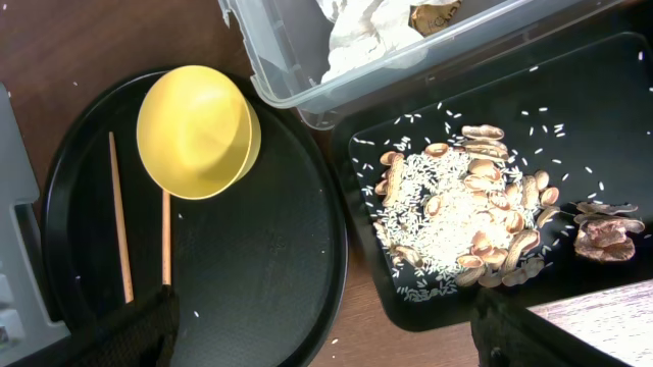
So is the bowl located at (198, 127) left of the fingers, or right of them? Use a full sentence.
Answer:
Relative to my fingers, the bowl is on my left.
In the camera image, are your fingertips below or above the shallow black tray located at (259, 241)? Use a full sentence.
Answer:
In the camera image, the fingertips are below the shallow black tray located at (259, 241).
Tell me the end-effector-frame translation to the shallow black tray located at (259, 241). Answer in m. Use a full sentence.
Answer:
In the end effector's own frame, reaching the shallow black tray located at (259, 241) takes a move of 0.066m left, 0.122m down and 0.209m forward.
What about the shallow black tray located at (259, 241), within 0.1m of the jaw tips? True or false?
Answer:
false
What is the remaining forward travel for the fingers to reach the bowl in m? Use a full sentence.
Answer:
Looking down the gripper's axis, the fingertips are behind the bowl by 0.262m.
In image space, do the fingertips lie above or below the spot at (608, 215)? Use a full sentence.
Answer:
The fingertips appear below the spot at (608, 215) in the shot.
